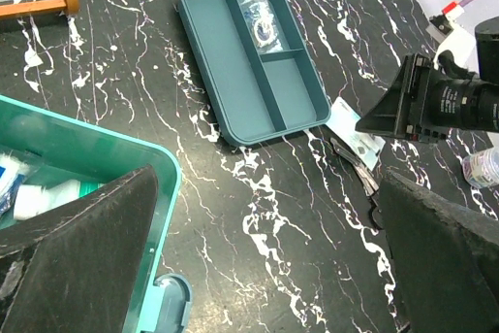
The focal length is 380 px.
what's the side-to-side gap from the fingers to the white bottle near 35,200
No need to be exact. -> 19cm to the left.
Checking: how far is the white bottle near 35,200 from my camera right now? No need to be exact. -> 30cm.
